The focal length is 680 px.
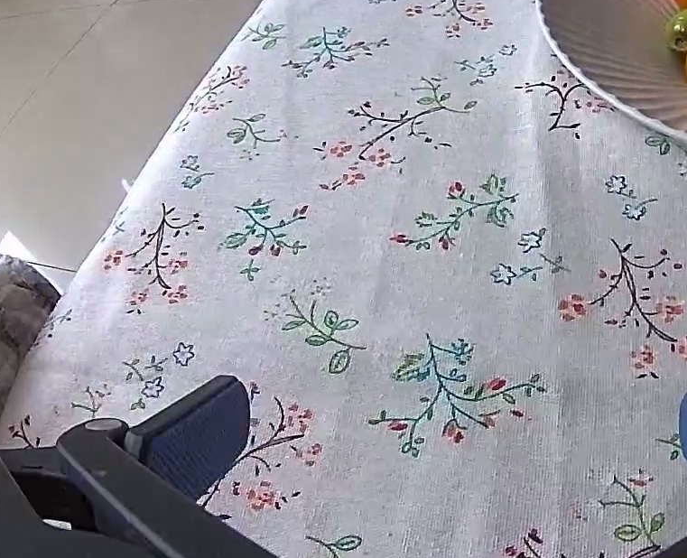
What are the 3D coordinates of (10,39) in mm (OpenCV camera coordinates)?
(-714, -472, 1217)

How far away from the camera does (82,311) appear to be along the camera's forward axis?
279mm

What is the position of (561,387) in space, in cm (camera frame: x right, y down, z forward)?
(7.1, 3.7, 21.2)

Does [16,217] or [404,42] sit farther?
[16,217]

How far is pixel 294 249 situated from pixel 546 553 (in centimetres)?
15.2

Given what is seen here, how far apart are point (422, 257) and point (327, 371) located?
5.8cm

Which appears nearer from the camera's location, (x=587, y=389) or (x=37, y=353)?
(x=587, y=389)

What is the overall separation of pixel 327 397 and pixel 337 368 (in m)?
0.01

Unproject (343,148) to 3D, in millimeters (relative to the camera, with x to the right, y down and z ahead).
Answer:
(-1, -59, 302)

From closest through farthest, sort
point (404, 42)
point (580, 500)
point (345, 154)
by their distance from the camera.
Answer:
point (580, 500), point (345, 154), point (404, 42)

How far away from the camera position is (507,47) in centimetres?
31.8

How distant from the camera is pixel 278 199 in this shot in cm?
29.2

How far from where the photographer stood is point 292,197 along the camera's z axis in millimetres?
291

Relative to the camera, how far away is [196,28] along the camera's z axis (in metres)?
1.05

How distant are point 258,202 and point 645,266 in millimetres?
164

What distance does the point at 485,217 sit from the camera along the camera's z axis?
0.855 feet

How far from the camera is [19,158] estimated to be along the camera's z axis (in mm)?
953

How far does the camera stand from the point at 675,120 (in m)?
0.22

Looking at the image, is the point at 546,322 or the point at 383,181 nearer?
the point at 546,322

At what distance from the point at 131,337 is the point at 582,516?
0.18 m

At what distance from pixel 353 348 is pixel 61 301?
0.14m

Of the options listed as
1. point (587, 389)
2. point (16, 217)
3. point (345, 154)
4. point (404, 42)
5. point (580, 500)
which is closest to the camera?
point (580, 500)

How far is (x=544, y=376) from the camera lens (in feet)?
0.71
